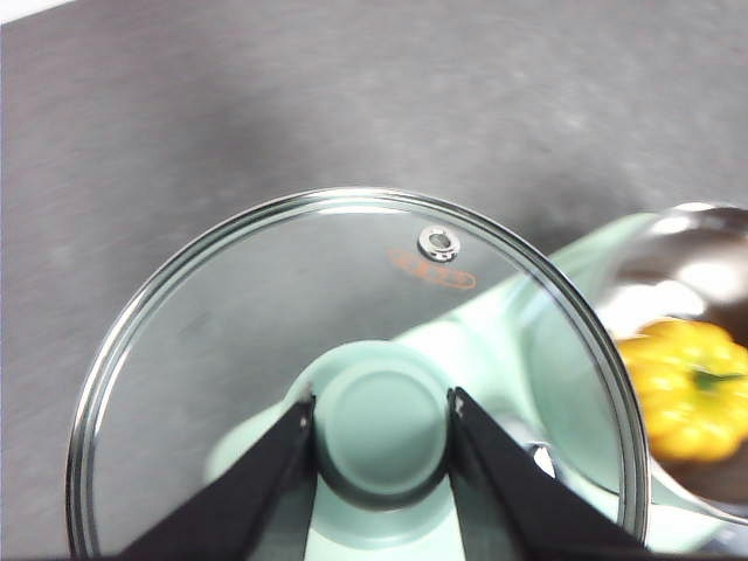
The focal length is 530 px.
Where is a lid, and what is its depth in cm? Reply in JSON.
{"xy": [227, 341], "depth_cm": 15.8}
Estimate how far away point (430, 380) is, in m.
0.114
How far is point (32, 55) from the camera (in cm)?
41.6
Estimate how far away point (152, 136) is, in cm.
40.7
